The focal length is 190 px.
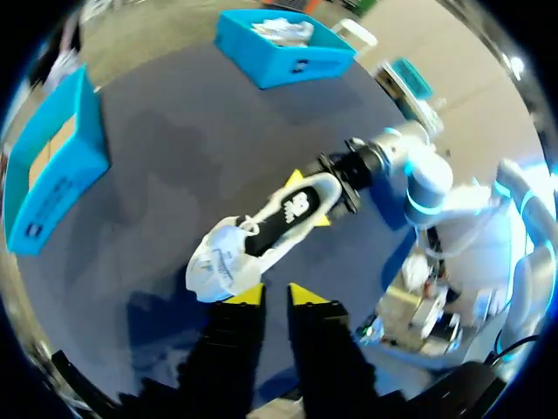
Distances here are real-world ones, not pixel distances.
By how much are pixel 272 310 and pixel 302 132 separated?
15.76 inches

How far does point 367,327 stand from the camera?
0.851 m

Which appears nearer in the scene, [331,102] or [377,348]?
[331,102]

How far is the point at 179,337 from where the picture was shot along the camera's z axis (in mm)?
254

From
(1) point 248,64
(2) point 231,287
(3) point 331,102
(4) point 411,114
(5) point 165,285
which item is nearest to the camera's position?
(2) point 231,287

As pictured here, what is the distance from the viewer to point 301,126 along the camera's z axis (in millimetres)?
417

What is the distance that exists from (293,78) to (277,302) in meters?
0.565

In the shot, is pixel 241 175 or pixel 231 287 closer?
pixel 231 287

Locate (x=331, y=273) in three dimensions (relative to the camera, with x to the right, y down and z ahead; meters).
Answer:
(0.118, 0.130, 0.374)

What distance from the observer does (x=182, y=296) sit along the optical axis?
27.5cm

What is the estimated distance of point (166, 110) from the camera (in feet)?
1.032

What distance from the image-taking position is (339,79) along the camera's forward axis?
0.527 metres

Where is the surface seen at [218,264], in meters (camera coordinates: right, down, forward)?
(-0.082, 0.071, 0.240)

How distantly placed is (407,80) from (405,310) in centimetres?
224.6

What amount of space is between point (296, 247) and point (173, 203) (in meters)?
0.250

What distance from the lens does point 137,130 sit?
28.6 centimetres

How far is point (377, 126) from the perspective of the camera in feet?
1.753

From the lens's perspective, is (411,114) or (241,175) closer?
(241,175)

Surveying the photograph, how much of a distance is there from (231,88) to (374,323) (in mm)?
1302

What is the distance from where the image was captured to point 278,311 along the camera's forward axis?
324 mm

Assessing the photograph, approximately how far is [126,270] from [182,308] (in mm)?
130

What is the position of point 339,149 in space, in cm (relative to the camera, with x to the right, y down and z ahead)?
(16.2, -16.8, 44.3)

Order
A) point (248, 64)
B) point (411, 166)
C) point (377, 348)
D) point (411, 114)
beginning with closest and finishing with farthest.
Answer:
point (411, 166)
point (248, 64)
point (377, 348)
point (411, 114)
